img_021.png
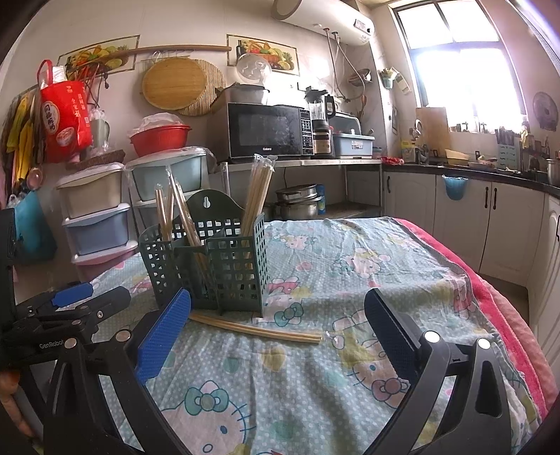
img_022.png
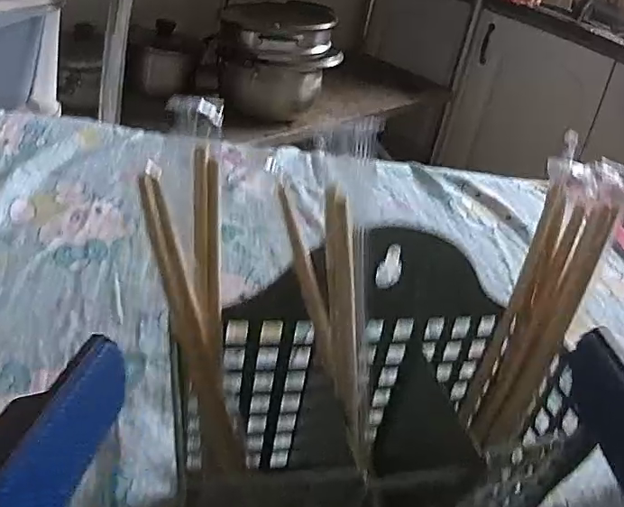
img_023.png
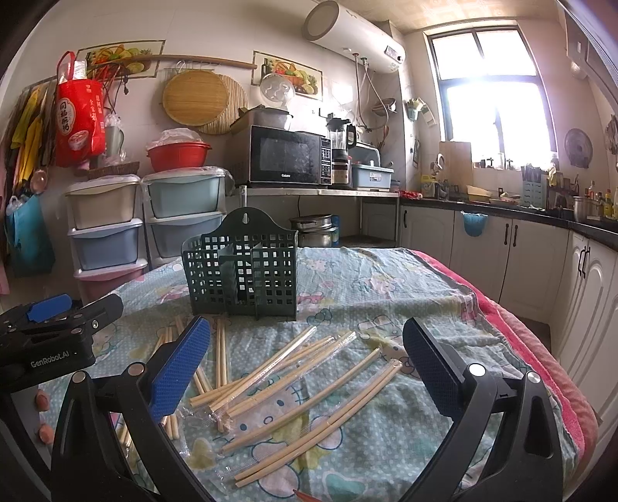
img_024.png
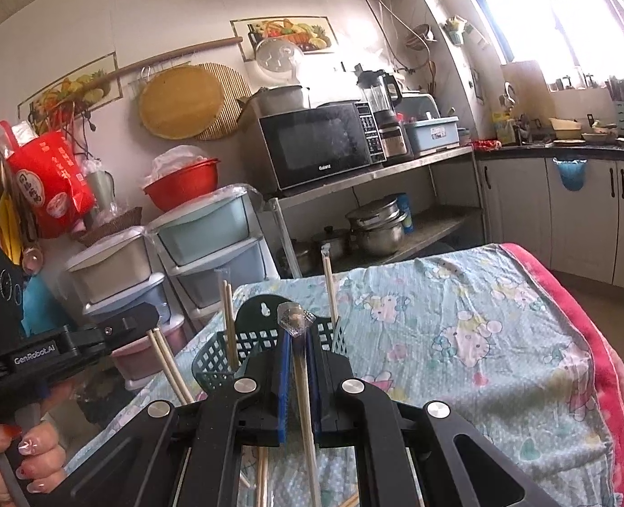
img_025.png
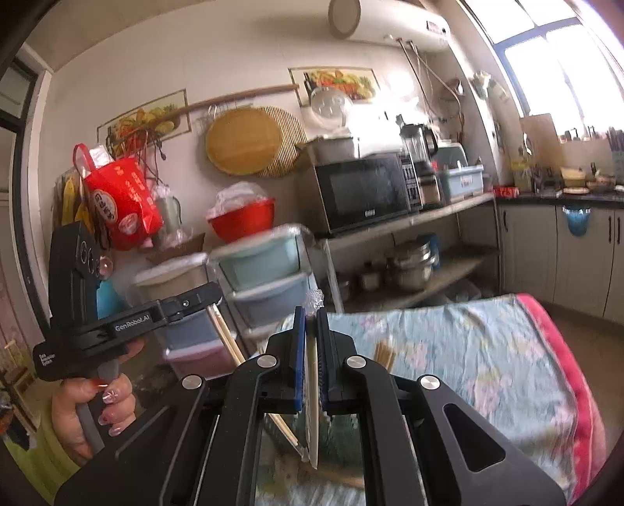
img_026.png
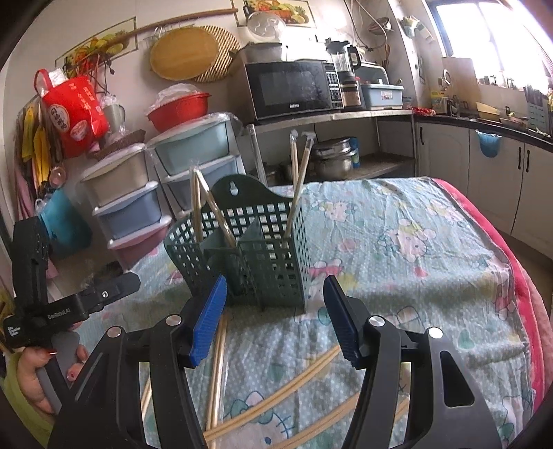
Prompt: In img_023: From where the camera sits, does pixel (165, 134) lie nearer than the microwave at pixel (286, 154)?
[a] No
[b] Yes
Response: [b] Yes

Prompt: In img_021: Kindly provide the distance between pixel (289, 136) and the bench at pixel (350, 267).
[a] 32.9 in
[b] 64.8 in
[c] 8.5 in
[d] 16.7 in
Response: [a] 32.9 in

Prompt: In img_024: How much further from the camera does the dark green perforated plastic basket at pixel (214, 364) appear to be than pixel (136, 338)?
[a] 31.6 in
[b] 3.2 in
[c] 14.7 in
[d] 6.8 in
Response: [d] 6.8 in

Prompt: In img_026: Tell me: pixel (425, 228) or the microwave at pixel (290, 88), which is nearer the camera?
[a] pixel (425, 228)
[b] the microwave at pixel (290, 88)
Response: [a] pixel (425, 228)

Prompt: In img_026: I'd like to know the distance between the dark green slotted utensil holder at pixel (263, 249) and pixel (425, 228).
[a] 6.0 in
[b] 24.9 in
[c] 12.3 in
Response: [c] 12.3 in

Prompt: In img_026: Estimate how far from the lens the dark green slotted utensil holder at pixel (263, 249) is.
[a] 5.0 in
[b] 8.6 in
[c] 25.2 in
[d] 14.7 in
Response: [b] 8.6 in

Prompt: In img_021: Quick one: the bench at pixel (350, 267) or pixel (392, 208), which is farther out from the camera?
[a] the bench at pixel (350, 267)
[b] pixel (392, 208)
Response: [b] pixel (392, 208)

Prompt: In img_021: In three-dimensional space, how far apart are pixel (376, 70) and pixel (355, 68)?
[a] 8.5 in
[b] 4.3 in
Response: [a] 8.5 in

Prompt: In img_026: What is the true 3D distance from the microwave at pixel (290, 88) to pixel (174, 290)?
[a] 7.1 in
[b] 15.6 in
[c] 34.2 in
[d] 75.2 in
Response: [c] 34.2 in

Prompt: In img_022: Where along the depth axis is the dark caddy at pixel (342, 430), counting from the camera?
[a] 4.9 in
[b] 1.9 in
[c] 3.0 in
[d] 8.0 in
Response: [d] 8.0 in

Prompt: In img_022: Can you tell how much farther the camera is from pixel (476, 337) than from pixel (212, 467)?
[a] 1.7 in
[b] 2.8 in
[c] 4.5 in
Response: [a] 1.7 in

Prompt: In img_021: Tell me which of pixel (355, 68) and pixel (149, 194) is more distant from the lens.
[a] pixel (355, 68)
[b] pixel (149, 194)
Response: [a] pixel (355, 68)

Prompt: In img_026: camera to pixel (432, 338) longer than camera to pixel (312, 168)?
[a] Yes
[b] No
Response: [b] No

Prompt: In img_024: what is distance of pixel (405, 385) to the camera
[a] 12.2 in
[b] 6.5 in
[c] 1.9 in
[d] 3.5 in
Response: [a] 12.2 in

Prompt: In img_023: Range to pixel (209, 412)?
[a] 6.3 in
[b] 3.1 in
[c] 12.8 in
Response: [a] 6.3 in

